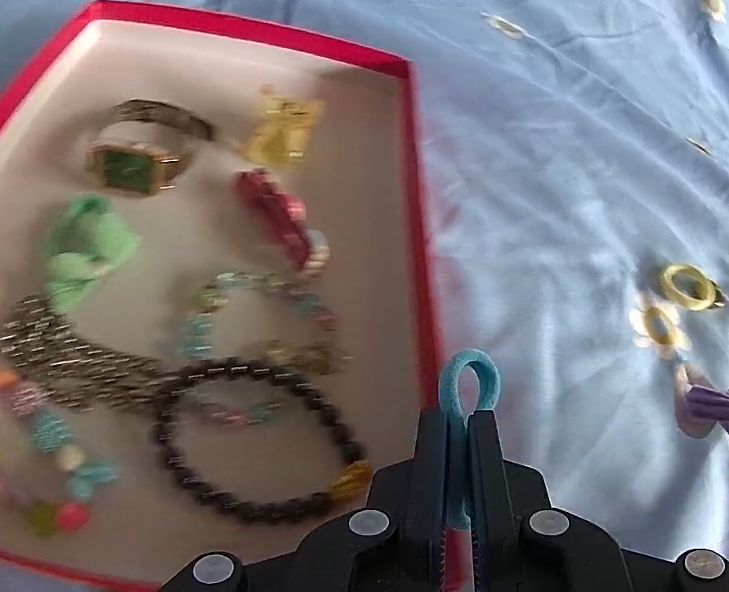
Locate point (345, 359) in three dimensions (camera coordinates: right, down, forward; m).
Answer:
(-0.007, 0.024, 0.188)

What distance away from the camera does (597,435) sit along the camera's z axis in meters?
0.19

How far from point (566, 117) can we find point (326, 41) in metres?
0.17

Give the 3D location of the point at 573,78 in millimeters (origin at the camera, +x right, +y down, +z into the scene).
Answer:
(168, -185, 367)

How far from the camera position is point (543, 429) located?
18.5 cm

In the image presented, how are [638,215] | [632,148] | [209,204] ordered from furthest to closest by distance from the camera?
[632,148] > [638,215] > [209,204]

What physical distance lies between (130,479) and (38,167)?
0.498 ft

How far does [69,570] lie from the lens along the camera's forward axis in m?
0.11

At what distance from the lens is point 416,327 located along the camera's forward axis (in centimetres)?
19.6

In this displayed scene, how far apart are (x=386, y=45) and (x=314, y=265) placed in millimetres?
206

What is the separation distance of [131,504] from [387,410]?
0.316ft

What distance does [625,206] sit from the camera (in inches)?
11.66

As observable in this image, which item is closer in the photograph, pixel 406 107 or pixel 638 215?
pixel 406 107

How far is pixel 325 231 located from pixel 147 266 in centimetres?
7.9

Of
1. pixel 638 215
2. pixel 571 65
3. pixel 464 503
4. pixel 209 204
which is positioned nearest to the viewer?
pixel 464 503

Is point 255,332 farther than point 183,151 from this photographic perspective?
No

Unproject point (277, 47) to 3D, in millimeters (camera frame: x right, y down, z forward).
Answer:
(-58, -149, 278)

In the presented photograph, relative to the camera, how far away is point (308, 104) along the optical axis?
0.23m

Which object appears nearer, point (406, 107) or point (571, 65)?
point (406, 107)

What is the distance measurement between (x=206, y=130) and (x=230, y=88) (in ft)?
0.16

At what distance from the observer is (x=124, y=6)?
0.807 feet

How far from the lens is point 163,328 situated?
0.581 ft

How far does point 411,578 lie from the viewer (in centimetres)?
7.1
